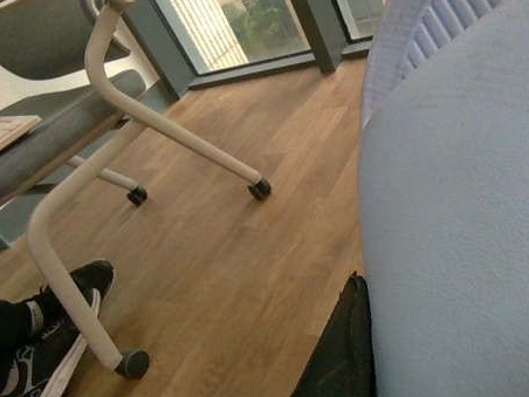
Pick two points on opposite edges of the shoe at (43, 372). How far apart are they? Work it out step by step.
Actual size ~ 10.7 cm
Opposite edges: (15, 356), (65, 385)
Size in pixels = sqrt((65 - 15)**2 + (385 - 356)**2) = 58 px
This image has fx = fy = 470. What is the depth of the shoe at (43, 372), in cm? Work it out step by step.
Distance = focal length * actual size / size in pixels = 470 * 10.7 / 58 = 86.7 cm
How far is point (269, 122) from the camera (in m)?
1.552
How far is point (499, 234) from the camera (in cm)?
6.4
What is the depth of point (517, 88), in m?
0.071
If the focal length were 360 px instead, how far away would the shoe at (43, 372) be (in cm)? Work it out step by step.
Distance = focal length * actual size / size in pixels = 360 * 10.7 / 58 = 66.4 cm
